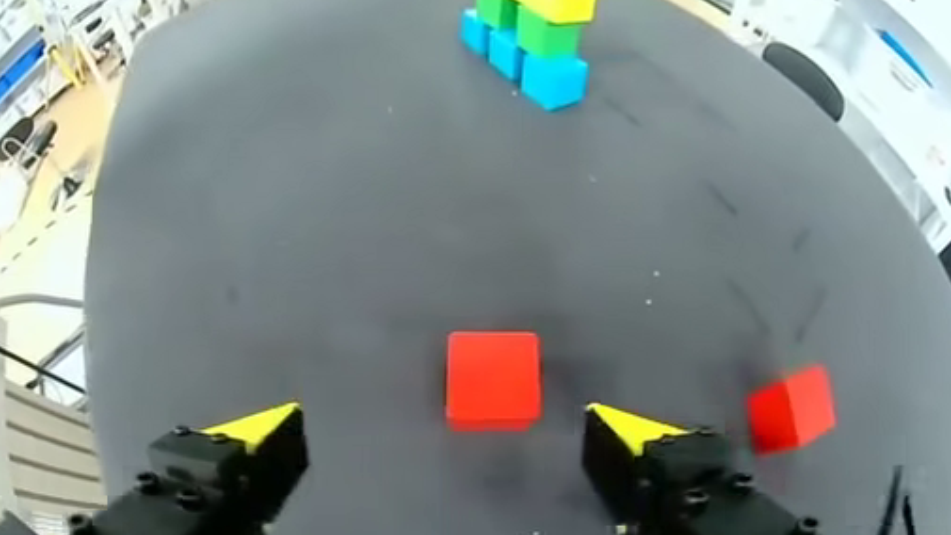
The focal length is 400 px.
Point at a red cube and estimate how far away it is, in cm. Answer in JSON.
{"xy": [494, 379], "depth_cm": 12.4}
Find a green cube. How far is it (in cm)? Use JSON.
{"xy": [548, 40], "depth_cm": 20.7}
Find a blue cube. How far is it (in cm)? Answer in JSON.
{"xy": [552, 81], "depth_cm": 22.3}
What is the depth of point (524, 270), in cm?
17.9
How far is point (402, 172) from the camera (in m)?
0.212
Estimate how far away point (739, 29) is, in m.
0.985
